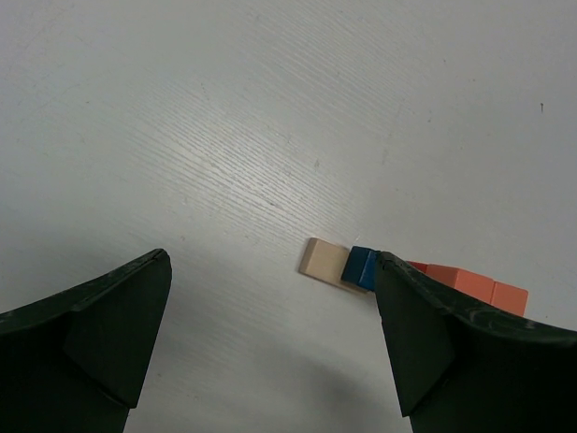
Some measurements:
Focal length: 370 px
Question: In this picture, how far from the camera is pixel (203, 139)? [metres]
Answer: Around 0.28 m.

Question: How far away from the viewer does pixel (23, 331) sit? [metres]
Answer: The camera is 0.07 m from pixel (23, 331).

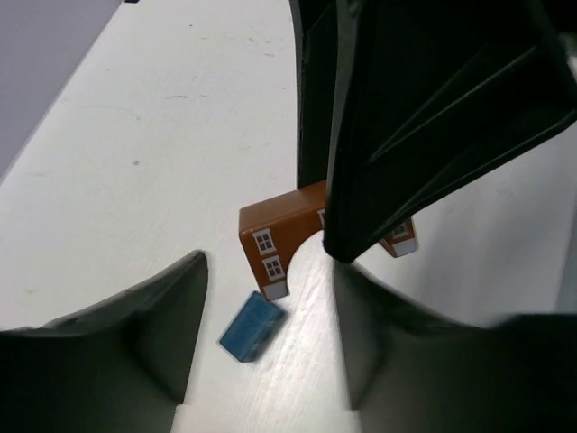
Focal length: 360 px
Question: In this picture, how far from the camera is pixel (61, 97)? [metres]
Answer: Around 0.56 m.

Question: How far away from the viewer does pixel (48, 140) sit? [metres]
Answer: The camera is 0.53 m from pixel (48, 140).

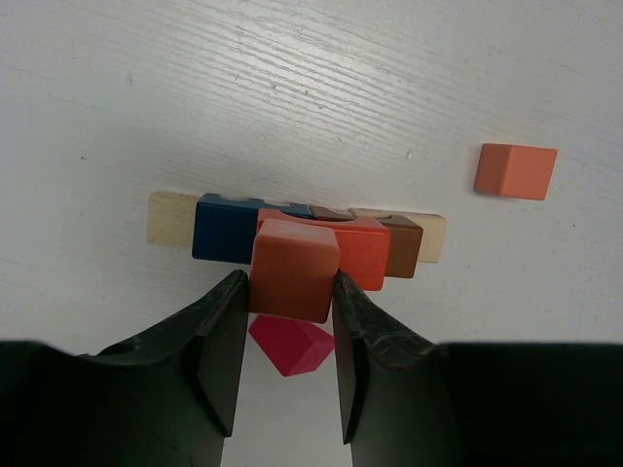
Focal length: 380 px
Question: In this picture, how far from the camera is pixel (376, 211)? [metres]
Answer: Around 0.24 m.

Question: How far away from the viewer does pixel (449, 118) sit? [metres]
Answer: The camera is 0.23 m from pixel (449, 118).

